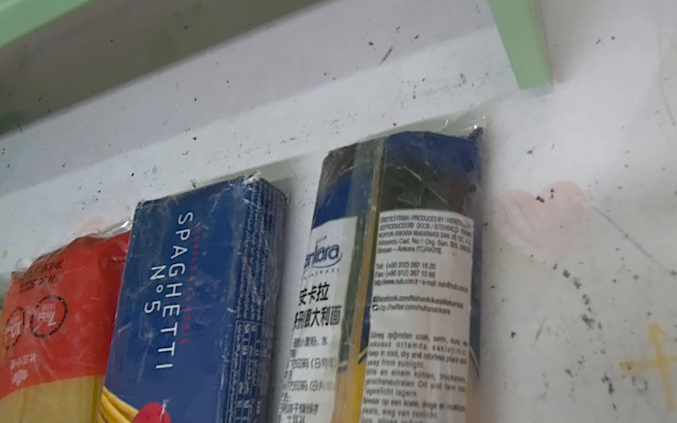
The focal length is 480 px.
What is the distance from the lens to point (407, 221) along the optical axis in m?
0.18

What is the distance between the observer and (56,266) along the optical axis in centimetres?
29.4

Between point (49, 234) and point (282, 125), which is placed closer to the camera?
point (282, 125)

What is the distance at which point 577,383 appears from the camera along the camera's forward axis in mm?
154

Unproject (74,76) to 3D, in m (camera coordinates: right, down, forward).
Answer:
(-0.196, -0.096, 0.418)

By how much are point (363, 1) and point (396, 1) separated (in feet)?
0.07

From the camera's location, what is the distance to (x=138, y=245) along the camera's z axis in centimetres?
25.4

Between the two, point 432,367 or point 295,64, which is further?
point 295,64

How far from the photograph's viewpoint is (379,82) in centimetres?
25.1

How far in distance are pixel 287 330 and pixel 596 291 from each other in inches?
5.49

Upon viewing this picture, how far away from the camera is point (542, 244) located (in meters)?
0.18

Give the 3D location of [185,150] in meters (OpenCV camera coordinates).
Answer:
(-0.089, -0.034, 0.316)

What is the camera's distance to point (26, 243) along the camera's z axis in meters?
0.37

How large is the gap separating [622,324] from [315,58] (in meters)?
0.21

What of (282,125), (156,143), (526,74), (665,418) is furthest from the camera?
(156,143)

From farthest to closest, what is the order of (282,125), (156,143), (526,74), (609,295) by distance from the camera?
(156,143)
(282,125)
(526,74)
(609,295)

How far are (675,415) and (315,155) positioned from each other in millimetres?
191

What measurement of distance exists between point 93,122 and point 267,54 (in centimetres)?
15.1

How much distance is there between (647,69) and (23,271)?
0.34m

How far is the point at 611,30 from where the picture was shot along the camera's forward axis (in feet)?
0.62

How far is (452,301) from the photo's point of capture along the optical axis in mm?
166

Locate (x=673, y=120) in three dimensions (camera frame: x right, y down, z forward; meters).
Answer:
(0.128, -0.032, 0.164)

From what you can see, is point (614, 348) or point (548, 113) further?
point (548, 113)
